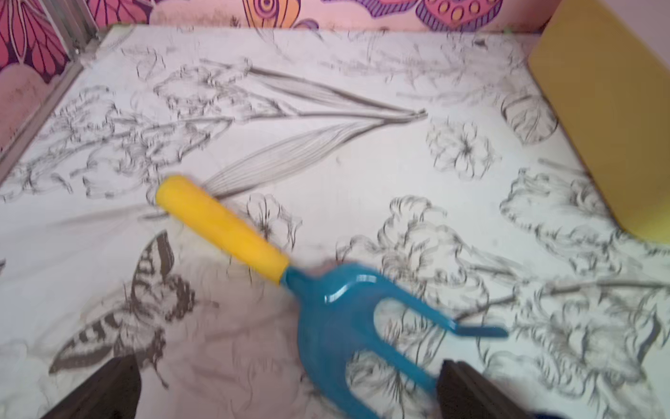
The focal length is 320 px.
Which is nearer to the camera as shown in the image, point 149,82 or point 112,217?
point 112,217

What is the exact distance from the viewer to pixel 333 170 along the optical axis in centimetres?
25.4

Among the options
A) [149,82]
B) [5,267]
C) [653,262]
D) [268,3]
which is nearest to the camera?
[5,267]

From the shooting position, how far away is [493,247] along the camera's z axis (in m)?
0.23

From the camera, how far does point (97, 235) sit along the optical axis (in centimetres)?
20.2

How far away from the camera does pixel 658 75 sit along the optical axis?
229mm

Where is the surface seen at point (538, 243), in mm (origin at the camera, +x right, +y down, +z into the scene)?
(132, 20, 236)

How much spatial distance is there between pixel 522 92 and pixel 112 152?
0.37 m

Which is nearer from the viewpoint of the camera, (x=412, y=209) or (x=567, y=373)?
(x=567, y=373)

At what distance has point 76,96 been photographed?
27.3 centimetres

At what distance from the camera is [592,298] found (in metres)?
0.22

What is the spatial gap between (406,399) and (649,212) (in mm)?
193

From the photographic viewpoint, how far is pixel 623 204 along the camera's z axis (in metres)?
0.25

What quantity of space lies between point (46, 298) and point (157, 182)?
0.10 metres

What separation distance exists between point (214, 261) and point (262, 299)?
0.134ft

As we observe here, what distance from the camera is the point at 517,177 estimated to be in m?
0.27

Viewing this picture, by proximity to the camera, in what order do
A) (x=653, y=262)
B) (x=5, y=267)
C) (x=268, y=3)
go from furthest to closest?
(x=268, y=3) → (x=653, y=262) → (x=5, y=267)

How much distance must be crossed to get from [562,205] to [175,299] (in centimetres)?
27.2

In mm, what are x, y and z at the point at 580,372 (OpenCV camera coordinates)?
(127, 80, 194)

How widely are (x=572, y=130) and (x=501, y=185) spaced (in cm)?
8.7

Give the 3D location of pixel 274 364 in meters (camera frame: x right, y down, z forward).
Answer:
(-0.034, 0.079, 0.175)

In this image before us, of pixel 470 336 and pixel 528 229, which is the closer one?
pixel 470 336

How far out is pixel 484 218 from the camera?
242 mm
